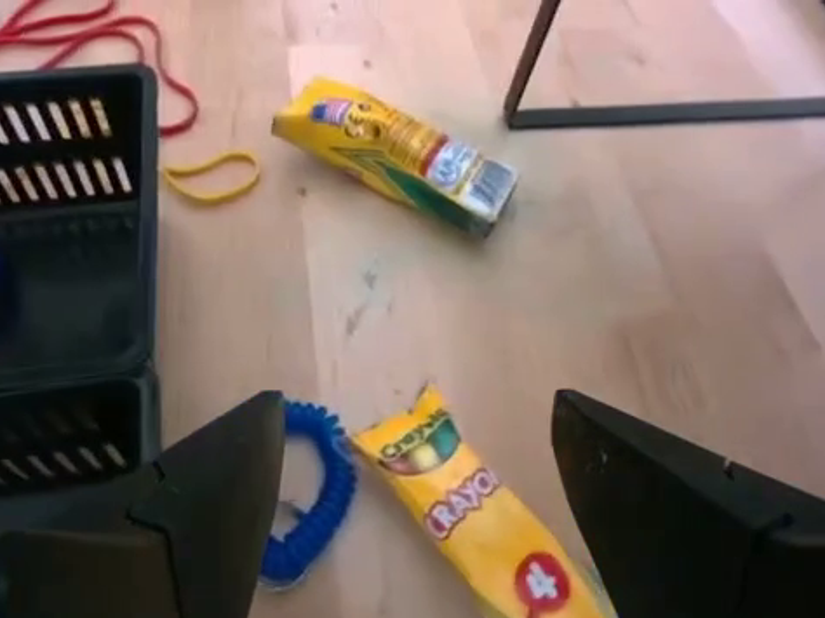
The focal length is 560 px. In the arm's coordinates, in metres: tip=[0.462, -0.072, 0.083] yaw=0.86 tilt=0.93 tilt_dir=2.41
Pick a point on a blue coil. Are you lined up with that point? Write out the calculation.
Blue coil: pixel (308, 488)
Spot straight below the gripper: (392, 488)
Error right in the image: about -0.024 m
Error up in the image: about 0.006 m
Image right, in the arm's axes = (cos(yaw), sin(yaw)) = (cos(0.86), sin(0.86)) = (0.652, 0.758)
Image up, in the arm's axes = (-sin(yaw), cos(yaw)) = (-0.758, 0.652)
Move = error right * image right + error up * image up = -0.024 * (0.652, 0.758) + 0.006 * (-0.758, 0.652) = (-0.020, -0.014) m
Goal = tip + move = (0.462, -0.072) + (-0.020, -0.014) = (0.442, -0.086) m
Distance to move = sqrt((-0.020)^2 + (-0.014)^2) = 0.024 m
Lined up (within 0.02 m)? 0.024 >= 0.02, so no
